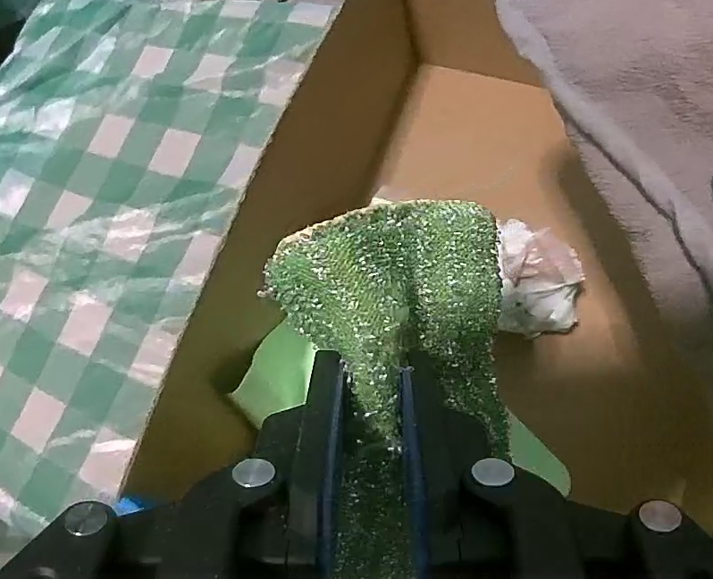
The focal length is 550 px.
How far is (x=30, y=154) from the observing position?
0.361 m

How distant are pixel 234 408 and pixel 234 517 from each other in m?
0.164

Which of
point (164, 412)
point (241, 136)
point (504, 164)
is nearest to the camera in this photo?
point (164, 412)

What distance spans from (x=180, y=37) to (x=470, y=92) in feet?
0.752

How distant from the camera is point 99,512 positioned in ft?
0.234

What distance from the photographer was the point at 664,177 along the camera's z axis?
123 millimetres

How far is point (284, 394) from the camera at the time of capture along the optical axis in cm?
23.4

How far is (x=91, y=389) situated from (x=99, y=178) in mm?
152

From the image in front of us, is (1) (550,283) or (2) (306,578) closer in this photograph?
(2) (306,578)

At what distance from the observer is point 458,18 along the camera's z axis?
0.972ft

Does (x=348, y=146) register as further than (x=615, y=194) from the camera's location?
Yes

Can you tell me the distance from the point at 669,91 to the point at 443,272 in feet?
0.249

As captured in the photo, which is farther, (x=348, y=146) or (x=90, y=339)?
(x=90, y=339)

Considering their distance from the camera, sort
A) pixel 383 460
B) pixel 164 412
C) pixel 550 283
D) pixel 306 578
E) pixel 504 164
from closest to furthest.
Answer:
pixel 306 578, pixel 383 460, pixel 164 412, pixel 550 283, pixel 504 164

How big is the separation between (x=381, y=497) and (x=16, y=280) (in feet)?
1.074

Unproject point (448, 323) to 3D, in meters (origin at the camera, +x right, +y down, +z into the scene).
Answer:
(0.022, 0.008, 0.129)

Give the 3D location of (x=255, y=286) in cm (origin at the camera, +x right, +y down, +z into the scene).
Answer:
(-4.2, -0.1, 22.7)

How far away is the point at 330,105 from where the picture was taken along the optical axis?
0.816 ft

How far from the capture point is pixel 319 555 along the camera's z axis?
7.2cm

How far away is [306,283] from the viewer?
0.397ft

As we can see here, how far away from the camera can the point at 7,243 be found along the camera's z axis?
0.338 meters

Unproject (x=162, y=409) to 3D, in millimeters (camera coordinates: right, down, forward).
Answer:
(-68, 43, 181)

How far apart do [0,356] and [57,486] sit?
9.9 cm
